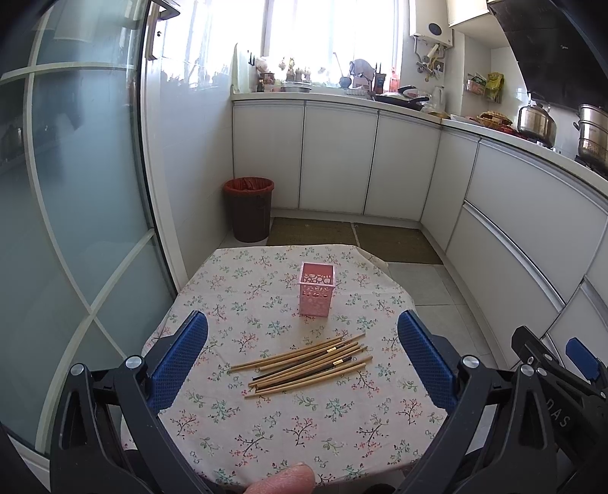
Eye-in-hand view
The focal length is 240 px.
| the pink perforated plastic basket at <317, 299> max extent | 12.0 cm |
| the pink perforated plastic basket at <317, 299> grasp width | 6.9 cm |
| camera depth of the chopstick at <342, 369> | 40.7 cm |
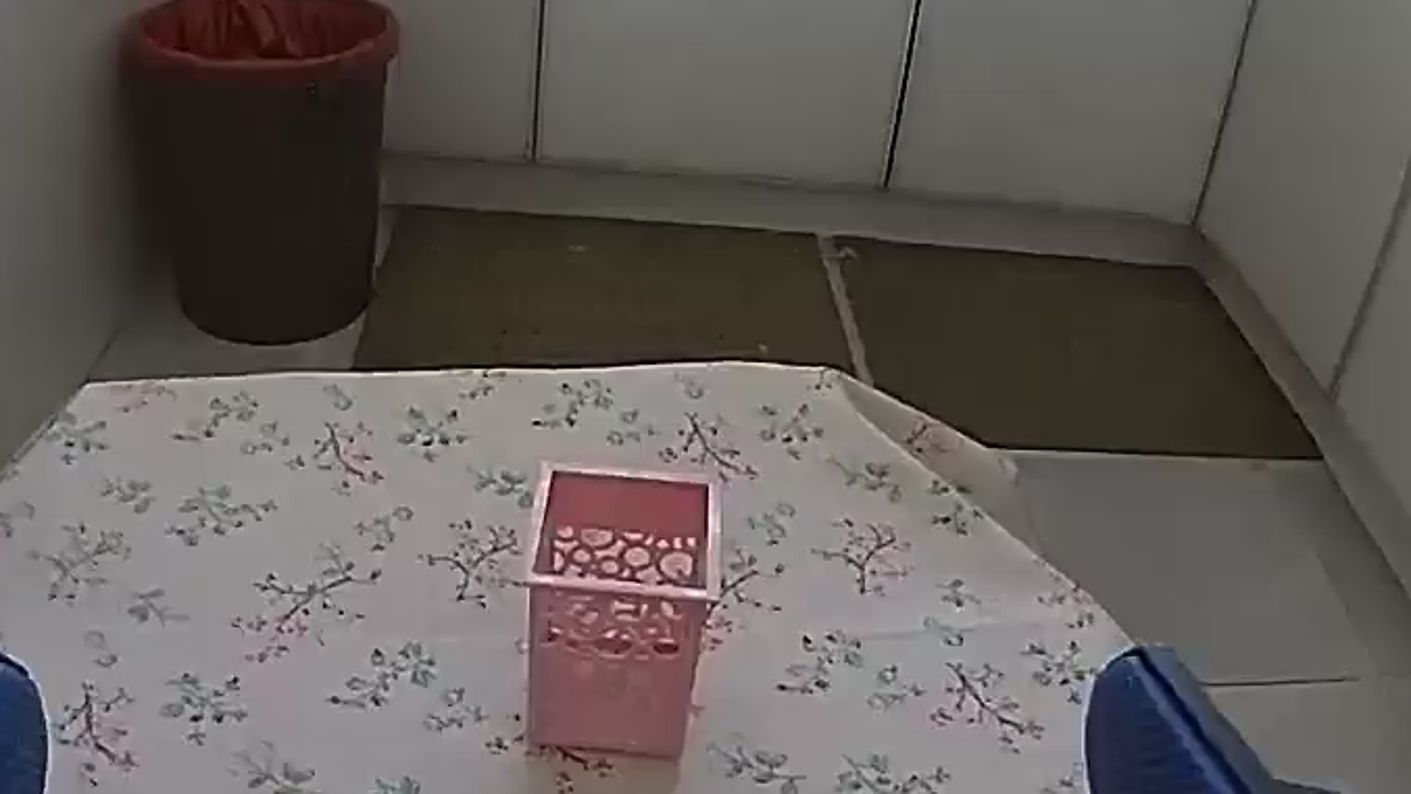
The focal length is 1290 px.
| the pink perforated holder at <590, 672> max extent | 11.8 cm |
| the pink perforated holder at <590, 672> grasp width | 6.9 cm |
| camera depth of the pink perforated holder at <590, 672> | 50.4 cm |
